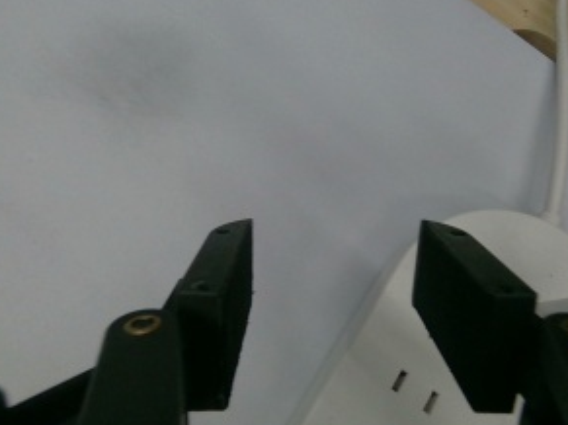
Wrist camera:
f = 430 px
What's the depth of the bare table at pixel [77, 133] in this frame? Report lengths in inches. 7.8 inches
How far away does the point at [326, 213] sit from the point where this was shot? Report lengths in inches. 7.6 inches
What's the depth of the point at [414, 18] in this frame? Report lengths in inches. 9.1 inches
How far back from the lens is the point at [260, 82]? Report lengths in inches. 8.4 inches
